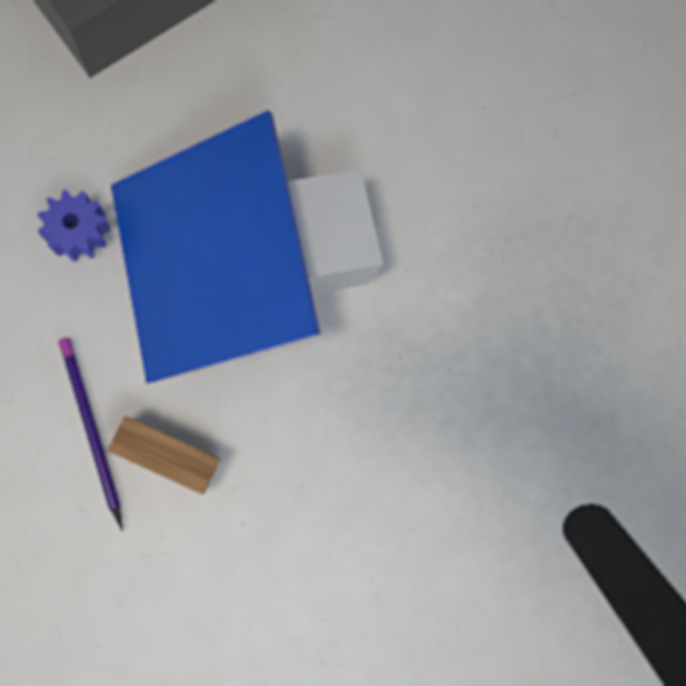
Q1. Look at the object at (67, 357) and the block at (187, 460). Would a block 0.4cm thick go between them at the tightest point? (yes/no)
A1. yes

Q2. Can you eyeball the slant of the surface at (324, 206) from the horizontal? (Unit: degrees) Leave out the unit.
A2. 0

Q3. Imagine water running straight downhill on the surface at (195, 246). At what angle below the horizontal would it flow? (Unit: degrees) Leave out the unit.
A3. 33

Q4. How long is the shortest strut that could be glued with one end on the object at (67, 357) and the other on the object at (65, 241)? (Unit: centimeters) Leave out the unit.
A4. 5.7

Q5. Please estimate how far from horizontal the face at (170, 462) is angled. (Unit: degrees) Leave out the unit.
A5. 0

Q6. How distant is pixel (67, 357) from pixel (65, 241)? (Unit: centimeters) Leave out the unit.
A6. 8.3

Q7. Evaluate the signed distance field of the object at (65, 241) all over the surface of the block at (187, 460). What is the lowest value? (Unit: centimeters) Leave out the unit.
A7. 12.3

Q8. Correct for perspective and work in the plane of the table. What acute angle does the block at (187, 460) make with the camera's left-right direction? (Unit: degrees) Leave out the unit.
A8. 24

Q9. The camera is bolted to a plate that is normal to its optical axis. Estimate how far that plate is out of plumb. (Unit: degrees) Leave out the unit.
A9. 78

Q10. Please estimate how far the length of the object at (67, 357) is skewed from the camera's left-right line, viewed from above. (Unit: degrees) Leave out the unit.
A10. 70

